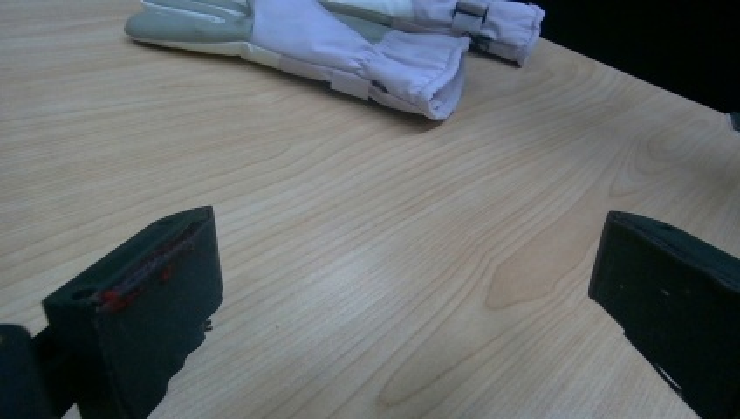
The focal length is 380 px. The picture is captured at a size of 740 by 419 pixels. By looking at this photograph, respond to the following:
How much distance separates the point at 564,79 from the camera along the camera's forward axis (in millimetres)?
354

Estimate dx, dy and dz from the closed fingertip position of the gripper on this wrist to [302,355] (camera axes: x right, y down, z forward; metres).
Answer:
(-0.032, 0.041, 0.012)

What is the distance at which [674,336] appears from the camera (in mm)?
67

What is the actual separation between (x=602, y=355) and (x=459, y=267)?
6.2 cm

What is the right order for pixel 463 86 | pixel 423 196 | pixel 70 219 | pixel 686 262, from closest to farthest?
pixel 686 262, pixel 70 219, pixel 423 196, pixel 463 86

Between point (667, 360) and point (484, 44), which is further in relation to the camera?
point (484, 44)

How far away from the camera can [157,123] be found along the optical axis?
0.208 metres

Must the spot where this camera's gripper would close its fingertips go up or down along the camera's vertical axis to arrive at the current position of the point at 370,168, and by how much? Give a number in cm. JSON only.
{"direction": "up", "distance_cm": 3.0}

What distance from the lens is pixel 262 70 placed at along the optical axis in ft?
0.907

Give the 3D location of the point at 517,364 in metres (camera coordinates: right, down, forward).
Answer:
(0.053, 0.055, 0.135)

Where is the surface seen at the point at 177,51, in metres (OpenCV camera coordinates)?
(-0.143, -0.117, 0.279)

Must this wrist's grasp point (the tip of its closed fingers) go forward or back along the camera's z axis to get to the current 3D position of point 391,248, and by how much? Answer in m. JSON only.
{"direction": "forward", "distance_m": 0.053}

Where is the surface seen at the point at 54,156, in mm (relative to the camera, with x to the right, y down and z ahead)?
(-148, -25, 177)

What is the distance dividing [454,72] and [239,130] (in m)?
0.139

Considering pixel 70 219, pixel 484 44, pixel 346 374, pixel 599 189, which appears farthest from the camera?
pixel 484 44

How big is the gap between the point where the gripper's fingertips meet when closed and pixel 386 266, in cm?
4.8

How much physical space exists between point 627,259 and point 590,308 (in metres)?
0.096

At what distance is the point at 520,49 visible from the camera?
1.137 feet

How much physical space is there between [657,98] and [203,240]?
42.4cm

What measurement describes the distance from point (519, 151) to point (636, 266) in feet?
0.600

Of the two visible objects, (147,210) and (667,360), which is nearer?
(667,360)

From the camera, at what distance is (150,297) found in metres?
0.063

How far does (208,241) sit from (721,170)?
342 millimetres

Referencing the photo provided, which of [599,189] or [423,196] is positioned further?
[599,189]

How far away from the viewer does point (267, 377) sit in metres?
0.118

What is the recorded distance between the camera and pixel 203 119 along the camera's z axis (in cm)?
21.8

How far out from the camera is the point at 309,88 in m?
0.266
